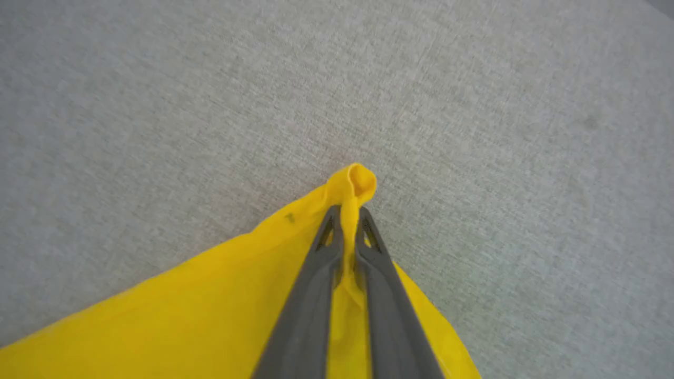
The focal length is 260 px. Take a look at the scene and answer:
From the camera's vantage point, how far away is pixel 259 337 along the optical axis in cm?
10.0

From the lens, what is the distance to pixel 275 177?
10.5cm

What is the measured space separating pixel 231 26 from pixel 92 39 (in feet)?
0.202

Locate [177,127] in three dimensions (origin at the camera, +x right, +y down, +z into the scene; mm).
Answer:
(-65, -25, 106)

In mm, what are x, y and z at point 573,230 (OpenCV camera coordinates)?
(103, 19, 110)

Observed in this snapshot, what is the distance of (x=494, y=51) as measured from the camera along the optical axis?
0.117 meters

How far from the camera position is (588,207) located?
112mm

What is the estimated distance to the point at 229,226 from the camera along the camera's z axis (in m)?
0.103

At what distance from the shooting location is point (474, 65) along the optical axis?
0.115 metres

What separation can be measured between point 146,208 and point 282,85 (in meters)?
0.074

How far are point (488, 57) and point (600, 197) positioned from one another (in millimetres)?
81

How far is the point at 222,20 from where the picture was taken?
0.110 m

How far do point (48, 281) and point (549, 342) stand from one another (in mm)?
211

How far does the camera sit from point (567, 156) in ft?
0.372

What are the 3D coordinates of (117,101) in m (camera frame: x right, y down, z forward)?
(-0.092, -0.036, 0.106)

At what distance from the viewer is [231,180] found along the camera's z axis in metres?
0.105

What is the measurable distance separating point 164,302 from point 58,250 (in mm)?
51

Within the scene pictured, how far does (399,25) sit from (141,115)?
11.7 centimetres
